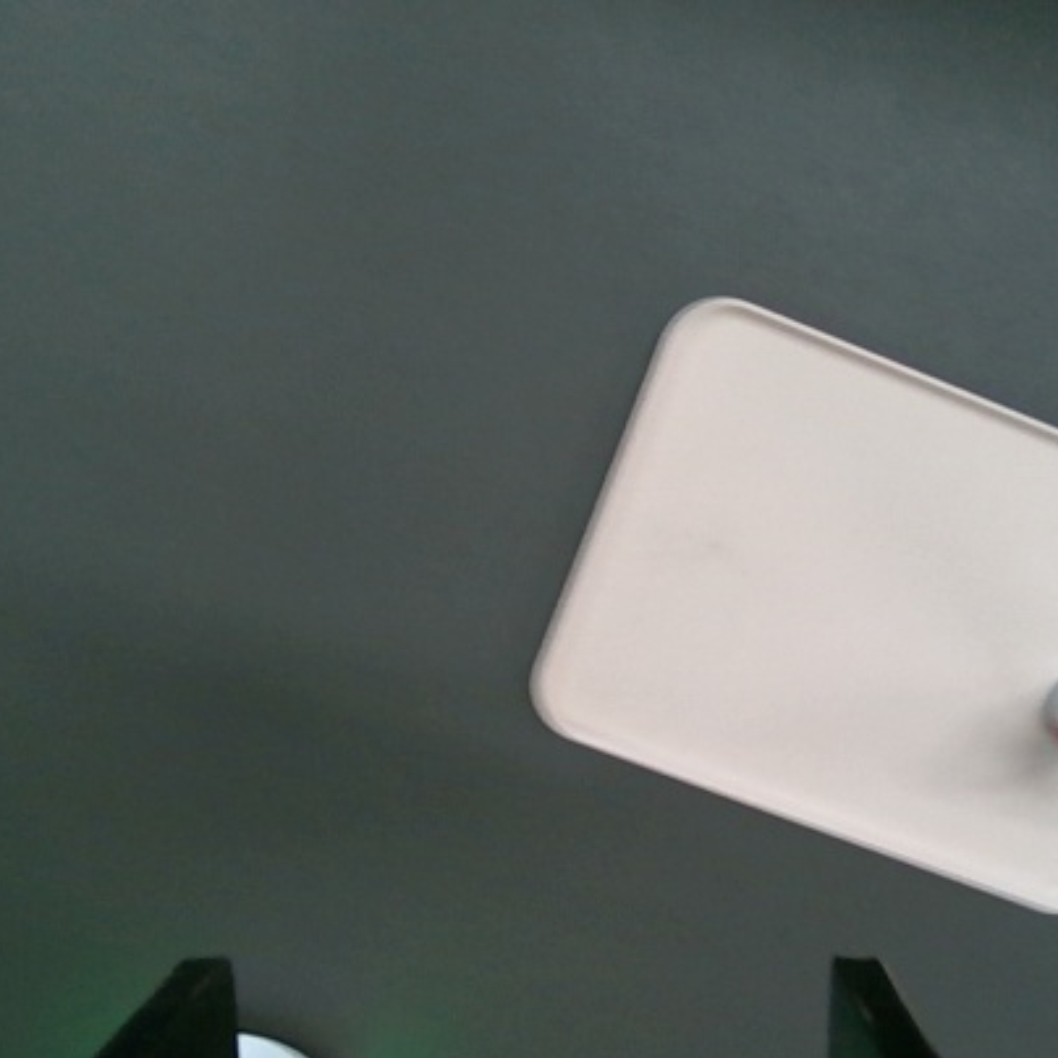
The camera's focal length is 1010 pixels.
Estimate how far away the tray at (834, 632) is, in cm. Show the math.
True span ≈ 26.3 cm
Opposite edges: (824, 833), (995, 405)
Span in pixels = √((995 - 824)² + (833 - 405)²) = 461 px
Depth = focal length · true span / span in pixels = 1010 · 26.3 / 461 = 57.6 cm
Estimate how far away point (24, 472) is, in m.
0.56
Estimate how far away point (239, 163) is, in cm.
51.9
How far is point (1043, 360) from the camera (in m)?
0.54
